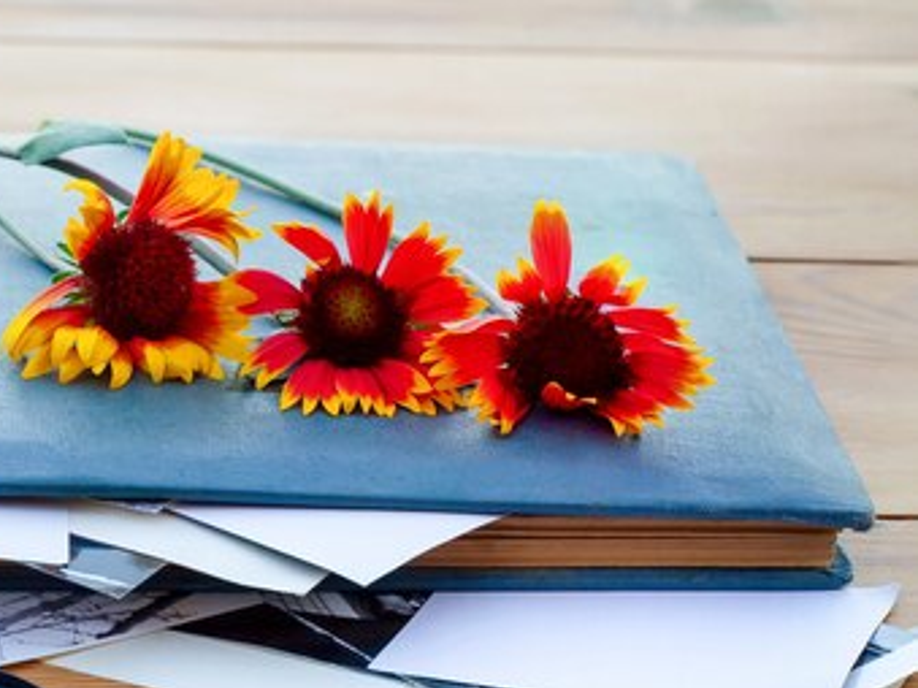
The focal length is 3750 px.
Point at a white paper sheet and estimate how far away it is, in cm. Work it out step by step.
Position in the image: (653, 651)
Edges: (388, 646), (854, 656)
Span in pixels = √((854 - 388)² + (656 - 646)²) = 466 px
Real span ≈ 9.4 cm
Distance = focal length × real span / span in pixels = 3750 × 9.4 / 466 = 75.6 cm
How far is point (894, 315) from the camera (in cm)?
90.8
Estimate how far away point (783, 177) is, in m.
0.998
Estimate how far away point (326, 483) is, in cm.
76.5
